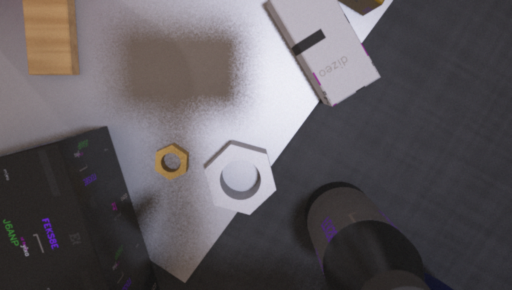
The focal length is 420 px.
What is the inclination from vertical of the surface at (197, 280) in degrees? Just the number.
90
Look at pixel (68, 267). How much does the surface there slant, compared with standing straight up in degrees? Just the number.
90
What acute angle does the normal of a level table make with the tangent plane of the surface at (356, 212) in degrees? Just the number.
0
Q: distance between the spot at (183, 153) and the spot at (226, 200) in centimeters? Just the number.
3.9
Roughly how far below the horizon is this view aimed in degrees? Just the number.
81
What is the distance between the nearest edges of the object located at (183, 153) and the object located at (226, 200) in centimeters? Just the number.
1.2
